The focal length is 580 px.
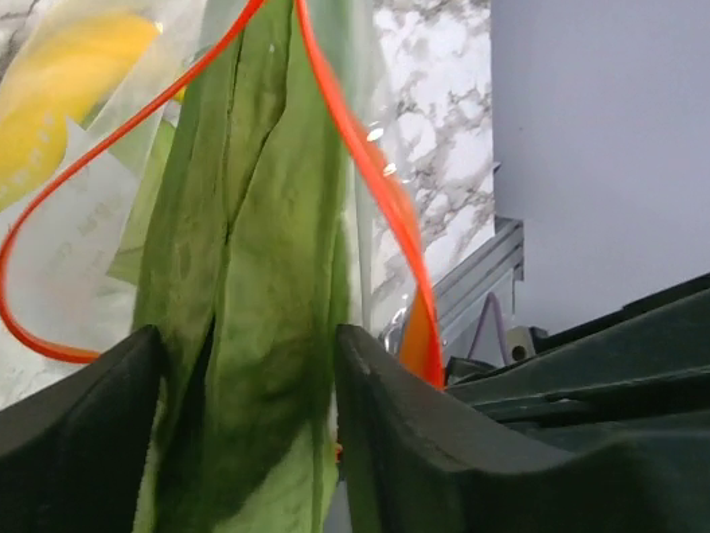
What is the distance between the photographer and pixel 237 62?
0.14 m

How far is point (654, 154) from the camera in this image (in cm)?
65.5

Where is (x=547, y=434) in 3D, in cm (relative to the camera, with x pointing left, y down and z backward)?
(-4.7, 4.1, -15.2)

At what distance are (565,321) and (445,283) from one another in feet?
0.75

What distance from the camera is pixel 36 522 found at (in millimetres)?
63

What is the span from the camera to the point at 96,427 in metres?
0.09

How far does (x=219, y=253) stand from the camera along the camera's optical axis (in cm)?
13.2

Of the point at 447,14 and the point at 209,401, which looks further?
the point at 447,14

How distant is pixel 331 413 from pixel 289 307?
0.03m

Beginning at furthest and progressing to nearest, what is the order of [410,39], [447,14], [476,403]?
[447,14]
[410,39]
[476,403]

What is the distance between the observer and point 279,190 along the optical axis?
13.6 cm

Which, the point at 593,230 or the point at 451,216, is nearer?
the point at 451,216

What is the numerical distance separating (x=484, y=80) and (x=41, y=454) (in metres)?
0.66

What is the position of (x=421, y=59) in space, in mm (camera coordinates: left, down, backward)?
(-61, -194, -558)

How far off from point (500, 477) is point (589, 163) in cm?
71.3

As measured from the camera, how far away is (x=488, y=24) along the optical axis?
2.112 feet

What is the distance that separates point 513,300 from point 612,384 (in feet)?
2.31

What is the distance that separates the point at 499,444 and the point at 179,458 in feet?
0.26

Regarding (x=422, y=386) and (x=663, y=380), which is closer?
(x=422, y=386)

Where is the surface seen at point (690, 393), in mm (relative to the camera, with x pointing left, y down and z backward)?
(-81, 31, -153)

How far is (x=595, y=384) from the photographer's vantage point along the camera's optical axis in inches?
6.19

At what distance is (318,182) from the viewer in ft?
0.46

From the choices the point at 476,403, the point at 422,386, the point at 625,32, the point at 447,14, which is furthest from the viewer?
the point at 625,32
